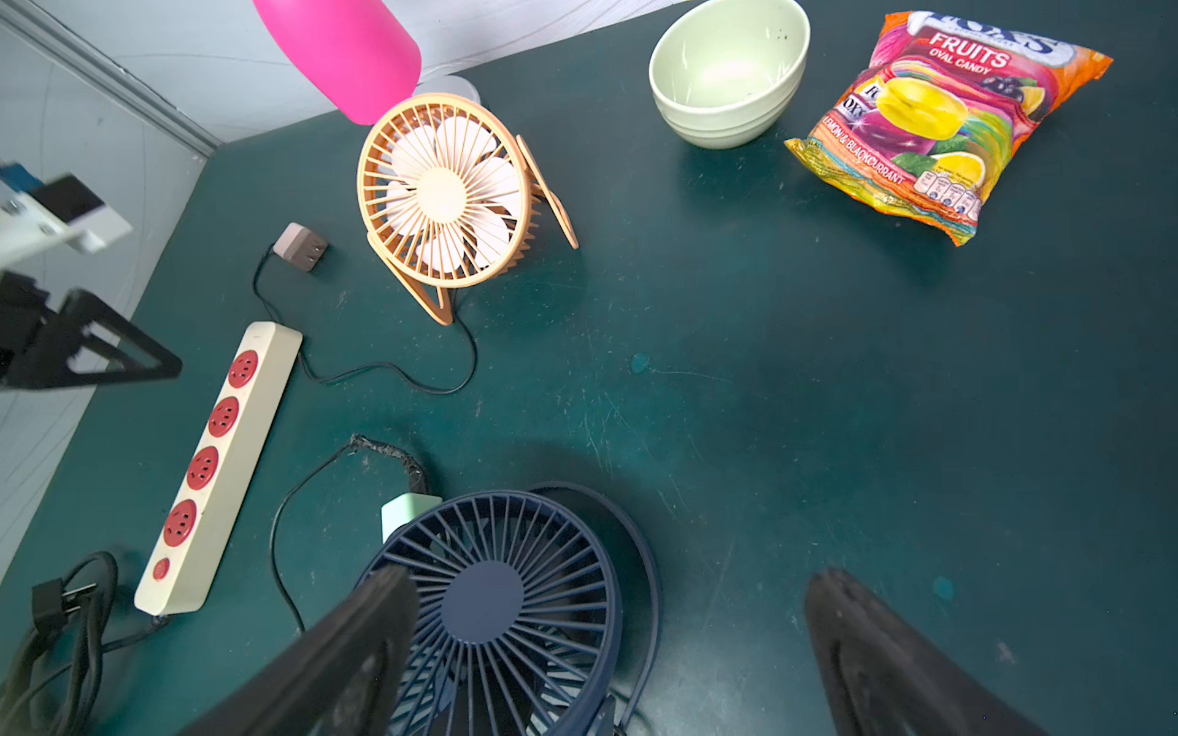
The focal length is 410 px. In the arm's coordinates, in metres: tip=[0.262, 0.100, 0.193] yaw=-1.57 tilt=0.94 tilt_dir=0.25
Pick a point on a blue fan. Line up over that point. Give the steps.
Blue fan: pixel (517, 635)
Where the gripper would land: (697, 576)
Gap right in the image ≈ -0.071 m
Gap up in the image ≈ -0.022 m
Image right, in the arm's axes = (cos(yaw), sin(yaw)) = (cos(-1.57), sin(-1.57)) = (0.001, -1.000)
Image up, in the arm's axes = (-sin(yaw), cos(yaw)) = (1.000, 0.001)
Move = gap right × image right + gap up × image up = -0.071 × (0.001, -1.000) + (-0.022) × (1.000, 0.001) = (-0.022, 0.071) m
Target = tip + move = (0.262, 0.100) + (-0.022, 0.071) = (0.240, 0.171) m
Length of the move = √((-0.022)² + 0.071²) = 0.074 m
Already lined up (within 0.02 m)? 0.074 ≥ 0.02, so no
